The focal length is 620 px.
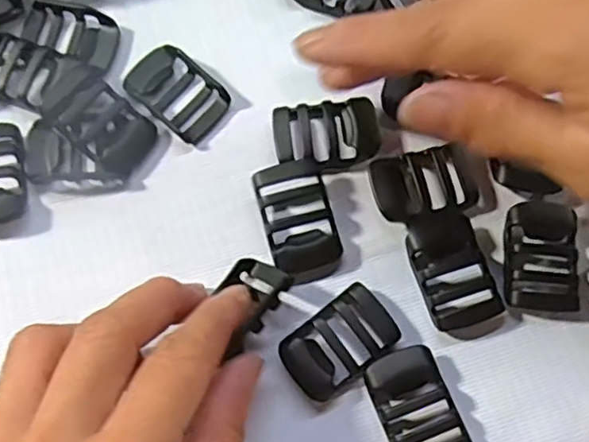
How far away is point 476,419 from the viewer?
0.682ft

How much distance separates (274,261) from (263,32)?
0.310ft

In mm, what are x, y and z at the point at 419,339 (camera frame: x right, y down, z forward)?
(44, 41, 216)

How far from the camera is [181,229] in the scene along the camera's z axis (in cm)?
22.9

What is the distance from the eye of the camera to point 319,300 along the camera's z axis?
22.0 cm

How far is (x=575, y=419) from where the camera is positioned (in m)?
0.209

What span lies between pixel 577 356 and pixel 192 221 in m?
0.145

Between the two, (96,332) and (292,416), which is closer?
(96,332)

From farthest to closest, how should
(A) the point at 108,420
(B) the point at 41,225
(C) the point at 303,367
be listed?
(B) the point at 41,225 → (C) the point at 303,367 → (A) the point at 108,420

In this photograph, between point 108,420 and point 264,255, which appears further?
point 264,255

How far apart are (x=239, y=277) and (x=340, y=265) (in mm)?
37

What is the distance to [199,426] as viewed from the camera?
0.587ft

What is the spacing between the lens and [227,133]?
0.777 ft

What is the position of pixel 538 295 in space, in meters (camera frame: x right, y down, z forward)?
(0.087, 0.026, 0.219)

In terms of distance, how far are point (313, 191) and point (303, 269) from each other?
29 mm

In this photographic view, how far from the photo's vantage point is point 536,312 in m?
0.218

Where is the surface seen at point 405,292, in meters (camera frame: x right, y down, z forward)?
(0.039, 0.026, 0.221)

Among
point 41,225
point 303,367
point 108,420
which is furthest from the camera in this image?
point 41,225

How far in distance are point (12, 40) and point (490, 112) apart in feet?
0.599

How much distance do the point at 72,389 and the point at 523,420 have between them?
0.145 m

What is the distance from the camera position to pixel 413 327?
218mm

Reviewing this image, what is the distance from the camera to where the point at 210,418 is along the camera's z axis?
0.182 meters
